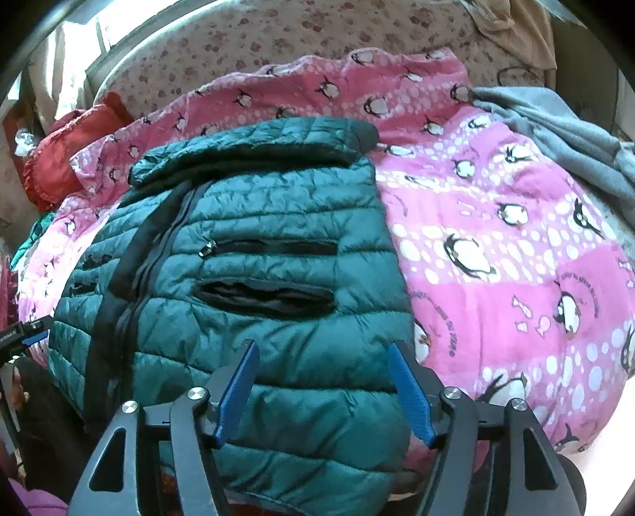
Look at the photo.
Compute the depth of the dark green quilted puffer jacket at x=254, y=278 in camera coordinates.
Approximately 15.1 centimeters.
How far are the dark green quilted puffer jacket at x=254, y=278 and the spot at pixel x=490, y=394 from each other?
Approximately 16.4 centimeters.
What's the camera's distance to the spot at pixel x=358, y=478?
Around 8.5 centimeters.
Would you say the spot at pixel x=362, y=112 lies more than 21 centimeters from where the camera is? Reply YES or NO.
YES
